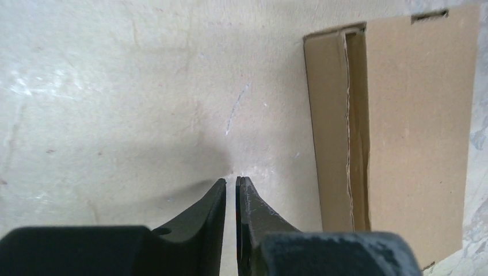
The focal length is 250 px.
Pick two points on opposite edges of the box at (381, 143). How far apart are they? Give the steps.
Physical size ≈ 10.4 cm
Endpoints: (315, 150), (468, 134)
Size in the image = √((468 - 315)² + (150 - 134)²) = 154 px
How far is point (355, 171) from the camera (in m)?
0.15
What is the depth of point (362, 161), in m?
0.14
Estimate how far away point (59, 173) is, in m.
0.13
